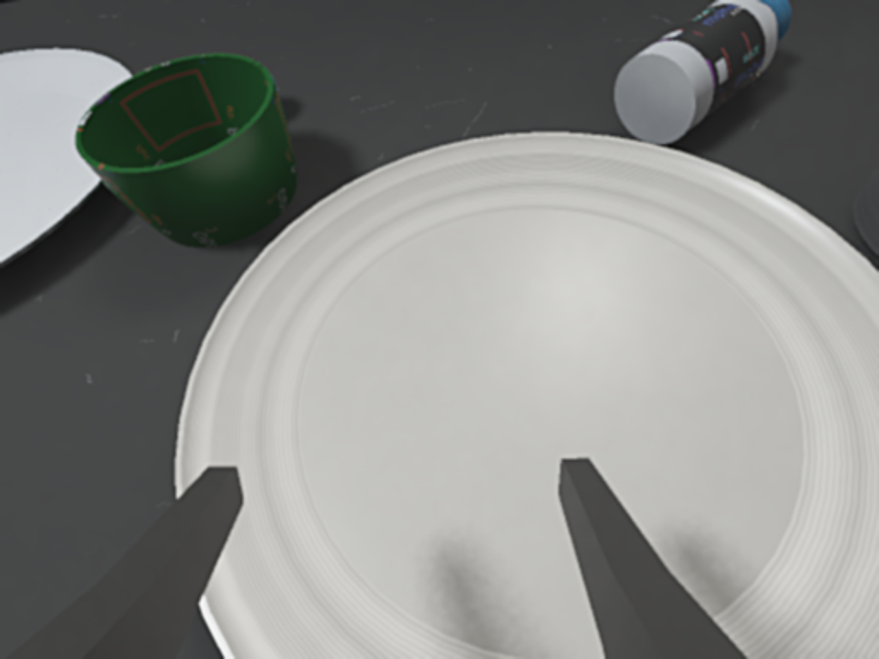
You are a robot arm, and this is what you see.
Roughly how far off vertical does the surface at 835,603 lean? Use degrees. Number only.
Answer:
72
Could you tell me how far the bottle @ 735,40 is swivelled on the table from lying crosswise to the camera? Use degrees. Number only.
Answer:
41
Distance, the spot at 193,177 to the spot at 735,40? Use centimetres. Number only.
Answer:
27
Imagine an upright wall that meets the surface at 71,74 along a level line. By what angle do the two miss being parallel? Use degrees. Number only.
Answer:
64
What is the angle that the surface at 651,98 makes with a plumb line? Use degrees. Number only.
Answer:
0
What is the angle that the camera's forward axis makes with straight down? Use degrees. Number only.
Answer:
35
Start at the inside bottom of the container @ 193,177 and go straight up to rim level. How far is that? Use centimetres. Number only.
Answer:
5
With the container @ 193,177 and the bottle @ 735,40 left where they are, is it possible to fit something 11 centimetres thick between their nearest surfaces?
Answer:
yes
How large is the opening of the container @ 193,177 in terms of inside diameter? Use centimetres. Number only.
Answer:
9
